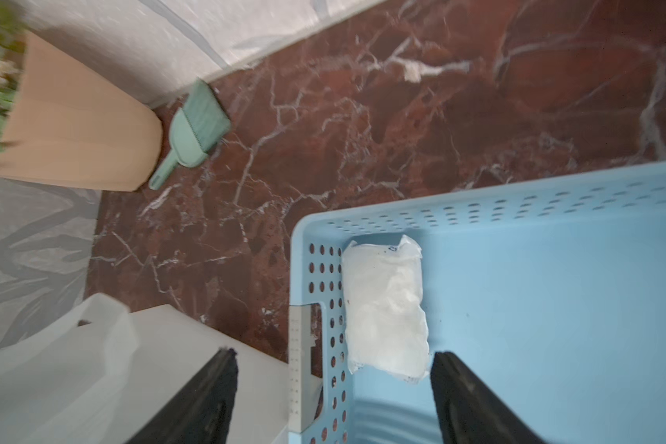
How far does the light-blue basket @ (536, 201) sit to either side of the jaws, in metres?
0.130m to the right

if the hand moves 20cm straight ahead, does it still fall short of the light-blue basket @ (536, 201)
No

